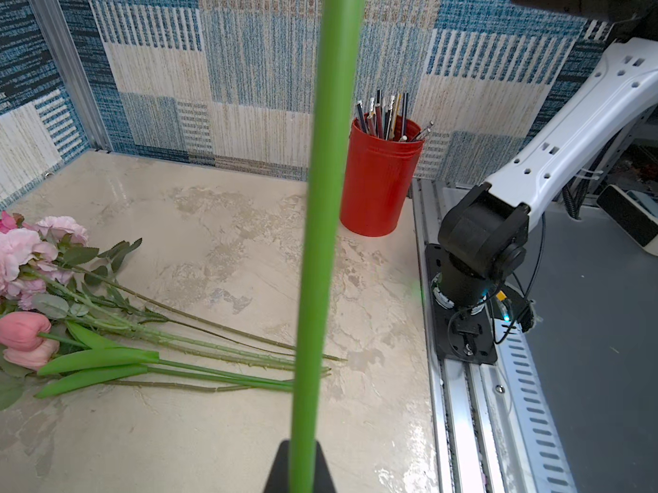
How far away is the red cup seen at (380, 161) from the hand's fingertips? A rough figure will do. Answer: 433 mm
